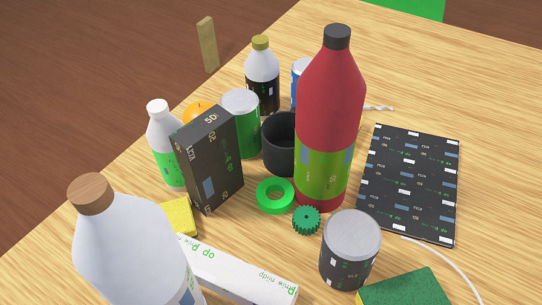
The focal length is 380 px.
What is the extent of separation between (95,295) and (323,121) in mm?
410

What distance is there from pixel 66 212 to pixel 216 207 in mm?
254

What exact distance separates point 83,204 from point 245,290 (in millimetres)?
293

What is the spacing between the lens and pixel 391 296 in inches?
19.57

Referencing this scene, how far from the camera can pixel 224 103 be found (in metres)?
0.626

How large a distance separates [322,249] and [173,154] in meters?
0.266

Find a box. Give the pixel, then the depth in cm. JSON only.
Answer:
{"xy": [235, 276], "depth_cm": 52.4}

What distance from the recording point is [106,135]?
194.3 cm

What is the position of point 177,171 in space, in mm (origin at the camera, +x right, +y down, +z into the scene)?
(-153, 31, 620)

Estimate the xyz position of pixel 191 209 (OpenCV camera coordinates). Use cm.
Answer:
(-12.9, 9.3, 61.5)

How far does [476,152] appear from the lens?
0.700 meters

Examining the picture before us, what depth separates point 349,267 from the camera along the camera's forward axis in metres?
0.476

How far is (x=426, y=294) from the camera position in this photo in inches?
19.57

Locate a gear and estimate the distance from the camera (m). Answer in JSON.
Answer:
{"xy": [306, 220], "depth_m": 0.593}

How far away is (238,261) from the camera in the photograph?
1.766 feet

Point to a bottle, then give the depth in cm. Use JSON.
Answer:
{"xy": [263, 75], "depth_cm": 68.1}

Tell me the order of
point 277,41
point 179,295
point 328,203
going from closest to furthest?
1. point 179,295
2. point 328,203
3. point 277,41

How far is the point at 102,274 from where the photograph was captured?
316mm

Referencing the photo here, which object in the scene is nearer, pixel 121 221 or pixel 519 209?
pixel 121 221
